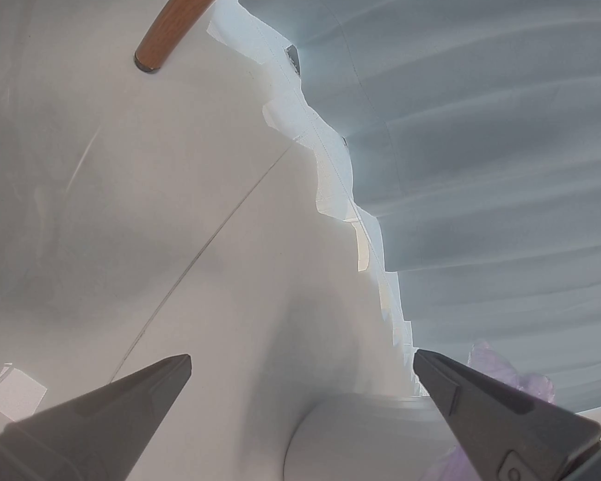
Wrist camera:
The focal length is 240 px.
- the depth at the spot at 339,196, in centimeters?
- 46.6 centimeters.
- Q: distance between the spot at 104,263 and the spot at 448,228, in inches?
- 21.5 inches.
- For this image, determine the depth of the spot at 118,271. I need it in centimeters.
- 13.4 centimeters.
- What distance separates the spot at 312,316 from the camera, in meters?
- 0.328 meters.
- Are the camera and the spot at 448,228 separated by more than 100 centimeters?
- No.
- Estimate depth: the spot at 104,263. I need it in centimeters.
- 12.6 centimeters.
